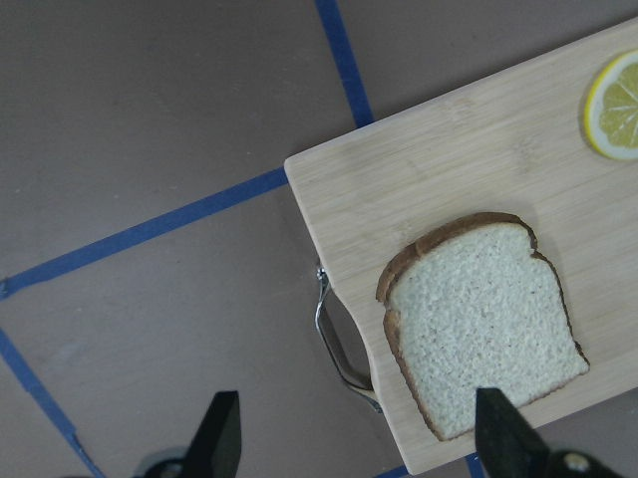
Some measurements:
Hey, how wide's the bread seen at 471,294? 0.103 m.
